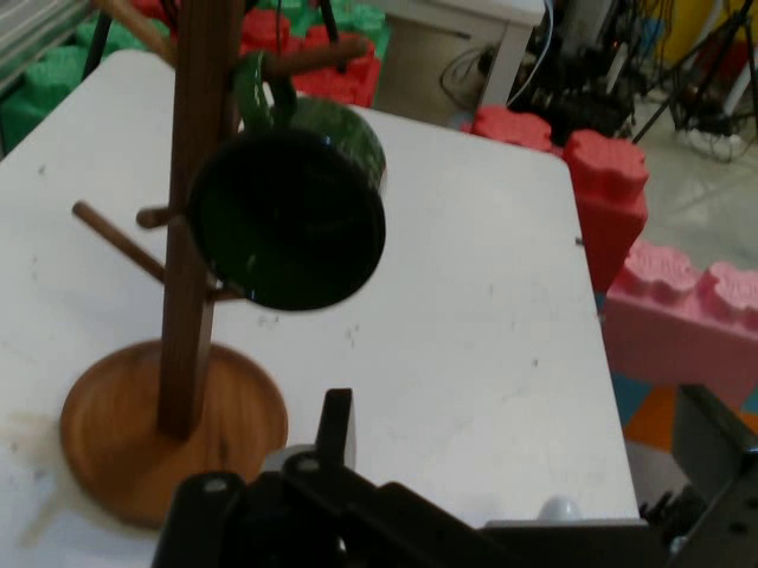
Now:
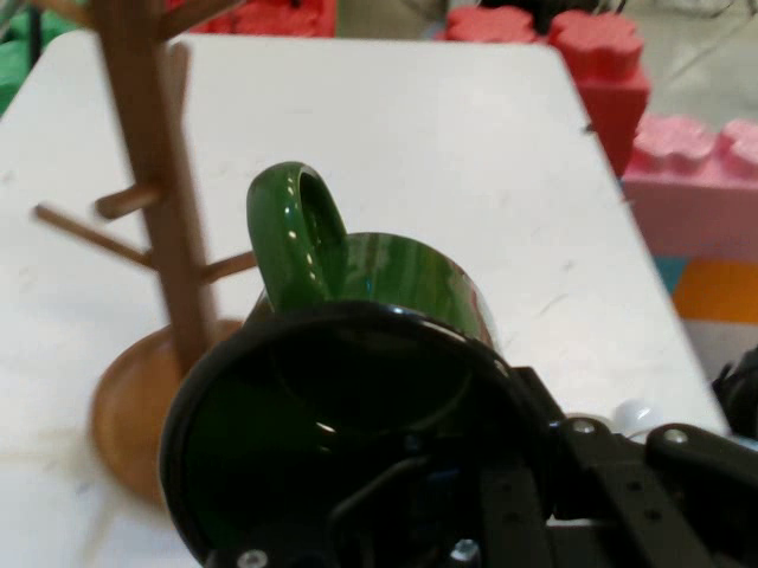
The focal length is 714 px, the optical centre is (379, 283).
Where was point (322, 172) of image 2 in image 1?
hidden
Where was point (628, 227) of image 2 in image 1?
[597, 340]
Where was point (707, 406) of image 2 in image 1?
[635, 520]
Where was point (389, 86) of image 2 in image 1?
[407, 164]
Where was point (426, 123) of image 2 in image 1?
[435, 204]
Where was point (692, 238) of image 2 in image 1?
[662, 364]
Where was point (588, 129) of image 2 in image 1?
[577, 243]
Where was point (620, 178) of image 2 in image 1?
[601, 293]
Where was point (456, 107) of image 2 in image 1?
[465, 195]
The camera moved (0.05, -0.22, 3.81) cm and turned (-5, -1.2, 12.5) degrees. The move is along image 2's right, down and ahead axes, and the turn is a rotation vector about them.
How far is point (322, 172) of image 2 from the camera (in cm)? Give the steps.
In image 1: hidden, so can't triangulate
Estimated depth ≈ 67.3 cm
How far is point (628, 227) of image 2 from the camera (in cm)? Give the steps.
In image 1: (597, 340)
Lens distortion: small
Without the rotation = (597, 340) rotated by (5, 1.2, -12.5) degrees = (614, 228)
Parallax in x = 614 - 628 = -14 px
Pixels from centre = 614 - 379 = 235 px
Depth = (focal length * move right - pixels from centre * move ahead) / parallax = (714 * 0.05 - 235 * 3.81) / (-14) = (35.7 - 895.35) / (-14) = -859.65 / (-14) = 61.4 cm
